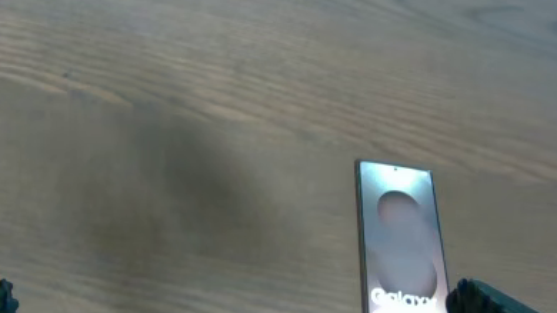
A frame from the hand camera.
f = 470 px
farther of point [82, 195] and point [53, 0]	point [53, 0]
point [257, 206] to point [183, 260] straight line	8 cm
distance from camera to point [504, 246]	47 cm
lens-to-point [257, 206] distance	41 cm
